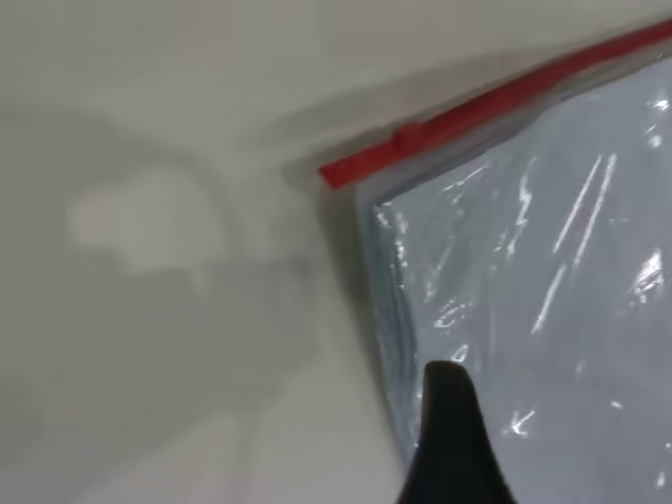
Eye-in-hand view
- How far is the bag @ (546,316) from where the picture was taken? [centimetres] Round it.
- I'd say 29 cm.
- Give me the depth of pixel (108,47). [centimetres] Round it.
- The camera is 22 cm from pixel (108,47).
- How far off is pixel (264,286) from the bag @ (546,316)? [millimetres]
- About 131 mm.
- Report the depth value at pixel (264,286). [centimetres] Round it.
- It's about 25 cm away.
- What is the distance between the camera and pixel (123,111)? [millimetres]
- Maybe 224 mm.
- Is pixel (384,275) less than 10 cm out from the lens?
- no
